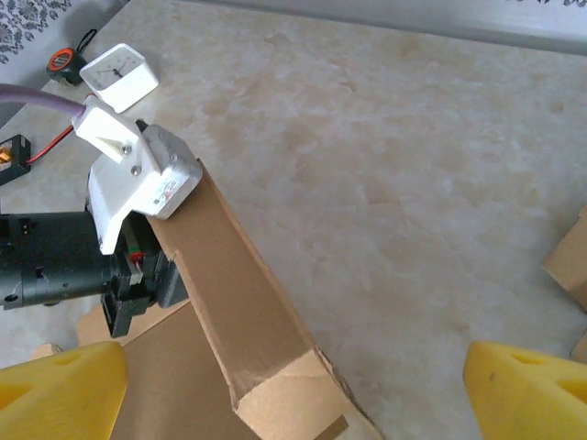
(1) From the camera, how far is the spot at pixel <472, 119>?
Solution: Around 38.8 centimeters.
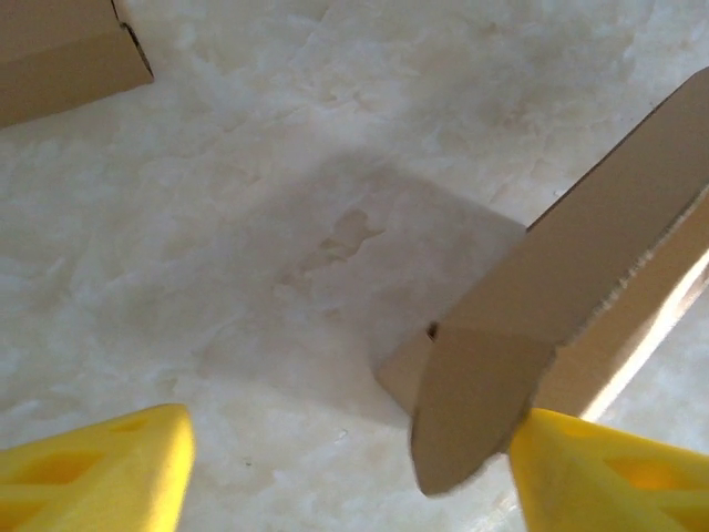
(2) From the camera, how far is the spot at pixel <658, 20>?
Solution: Around 37.2 centimeters.
